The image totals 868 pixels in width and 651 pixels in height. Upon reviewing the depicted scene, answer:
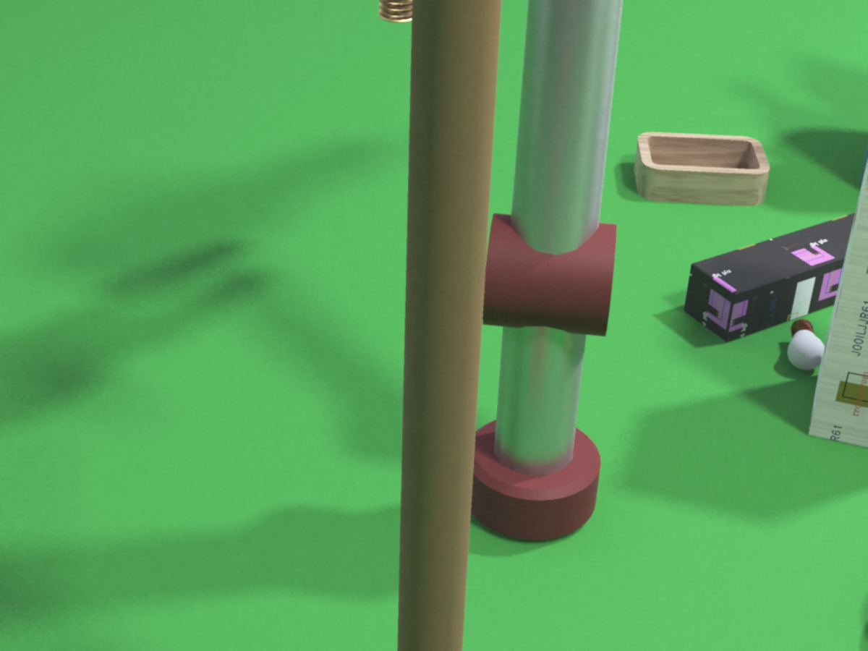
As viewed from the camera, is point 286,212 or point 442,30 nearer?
point 442,30

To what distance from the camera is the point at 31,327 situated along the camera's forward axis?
2.848ft

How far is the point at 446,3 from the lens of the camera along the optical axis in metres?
0.35

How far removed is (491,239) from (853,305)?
0.23 m

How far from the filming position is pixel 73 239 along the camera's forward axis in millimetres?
963

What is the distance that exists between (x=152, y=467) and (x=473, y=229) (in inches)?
16.54

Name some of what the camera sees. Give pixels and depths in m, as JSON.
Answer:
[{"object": "bulb", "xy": [804, 346], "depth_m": 0.841}]

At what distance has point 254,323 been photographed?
2.886ft

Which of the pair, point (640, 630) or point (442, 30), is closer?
point (442, 30)

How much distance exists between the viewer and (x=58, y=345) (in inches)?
33.55

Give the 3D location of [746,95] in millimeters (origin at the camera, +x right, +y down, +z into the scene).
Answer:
(280, -206, 1214)

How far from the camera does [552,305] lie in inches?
25.18

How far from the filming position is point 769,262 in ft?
2.92

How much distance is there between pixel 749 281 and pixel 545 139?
300 mm

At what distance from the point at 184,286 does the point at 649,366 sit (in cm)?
31.4

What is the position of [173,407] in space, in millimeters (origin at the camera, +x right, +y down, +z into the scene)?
(-154, 49, 802)

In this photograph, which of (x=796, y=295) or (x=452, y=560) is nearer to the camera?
(x=452, y=560)

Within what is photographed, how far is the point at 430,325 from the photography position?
0.40 m
